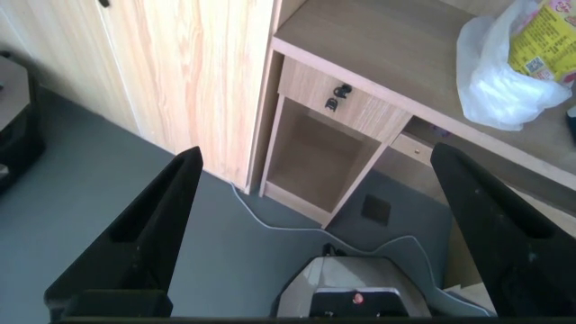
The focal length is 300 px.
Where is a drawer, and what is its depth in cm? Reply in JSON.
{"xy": [364, 112], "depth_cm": 60.0}
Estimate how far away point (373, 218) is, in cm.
108.1
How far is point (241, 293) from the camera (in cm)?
88.7
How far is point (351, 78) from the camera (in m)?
0.542
